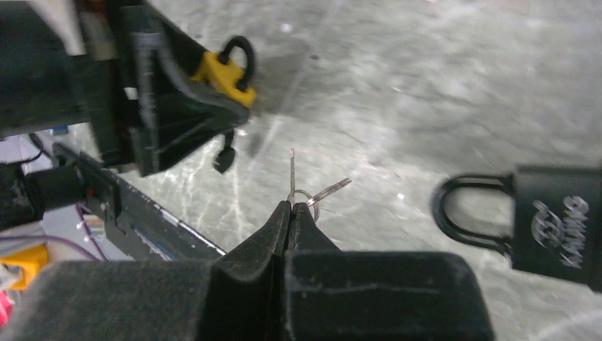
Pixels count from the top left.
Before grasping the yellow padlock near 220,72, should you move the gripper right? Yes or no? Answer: no
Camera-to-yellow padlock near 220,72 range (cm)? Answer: 21.7
